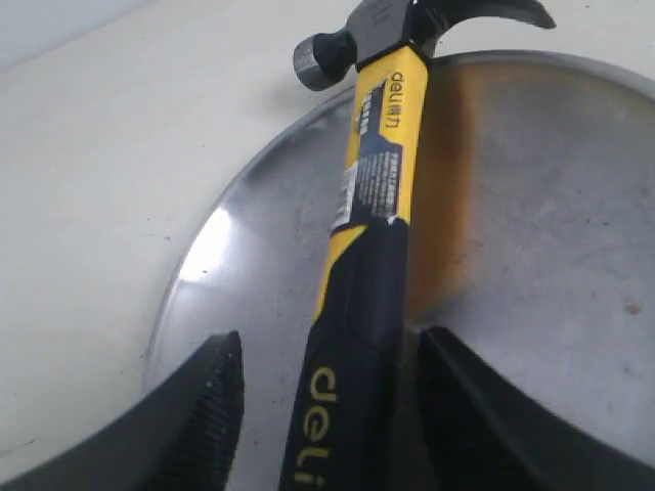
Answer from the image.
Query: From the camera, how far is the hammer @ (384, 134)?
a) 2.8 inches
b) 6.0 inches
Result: b
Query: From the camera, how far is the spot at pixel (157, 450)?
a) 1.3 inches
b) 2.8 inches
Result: b
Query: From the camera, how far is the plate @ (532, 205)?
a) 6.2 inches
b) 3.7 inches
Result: a
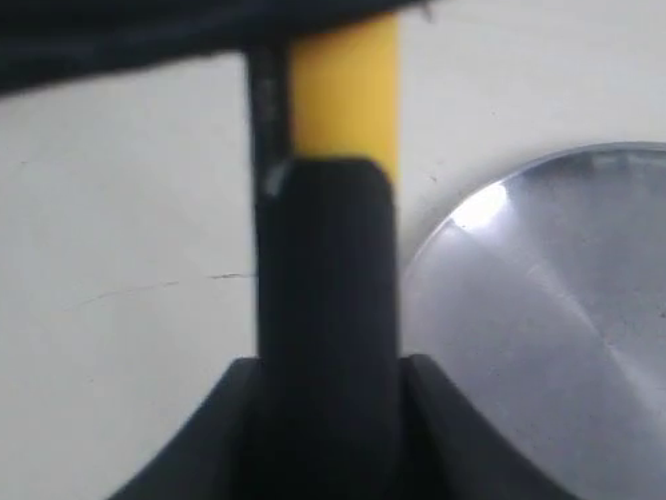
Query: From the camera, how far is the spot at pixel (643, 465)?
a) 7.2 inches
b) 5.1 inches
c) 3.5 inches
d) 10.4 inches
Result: d
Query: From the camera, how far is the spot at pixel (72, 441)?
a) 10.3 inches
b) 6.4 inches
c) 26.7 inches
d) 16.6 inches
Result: d
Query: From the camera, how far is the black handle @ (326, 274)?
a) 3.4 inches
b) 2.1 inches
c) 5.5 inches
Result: a
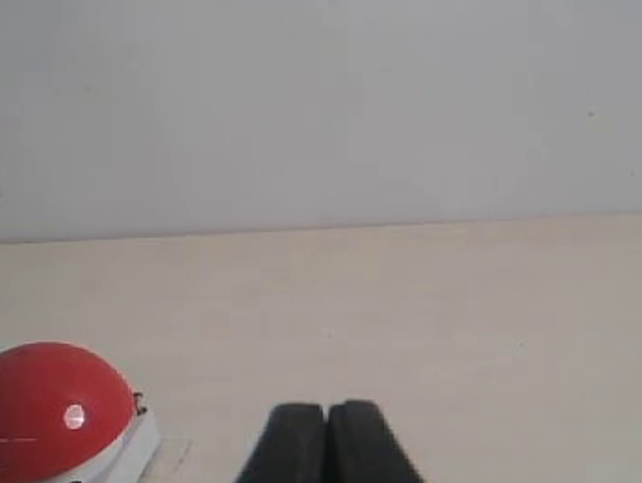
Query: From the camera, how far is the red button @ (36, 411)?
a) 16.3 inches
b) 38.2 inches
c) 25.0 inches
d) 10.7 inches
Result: a
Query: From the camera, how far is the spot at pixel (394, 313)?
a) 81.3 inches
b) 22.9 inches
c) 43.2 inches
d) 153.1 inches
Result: b
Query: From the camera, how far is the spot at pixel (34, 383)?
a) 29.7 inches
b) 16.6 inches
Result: b
